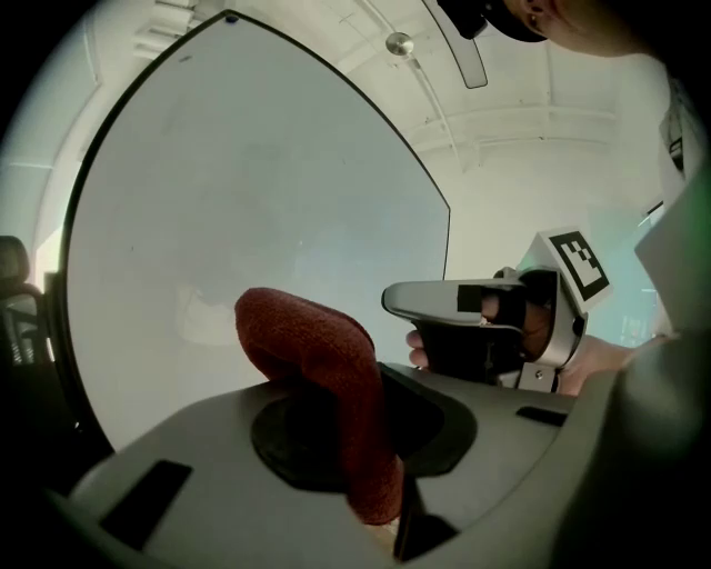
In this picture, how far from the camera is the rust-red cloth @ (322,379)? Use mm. 72 mm
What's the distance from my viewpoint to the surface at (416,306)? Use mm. 121 mm
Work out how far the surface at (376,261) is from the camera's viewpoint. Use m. 0.425 m
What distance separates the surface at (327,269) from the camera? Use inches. 12.6 in
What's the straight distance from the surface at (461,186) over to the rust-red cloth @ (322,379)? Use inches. 102.2 in
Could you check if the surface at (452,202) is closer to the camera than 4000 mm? yes
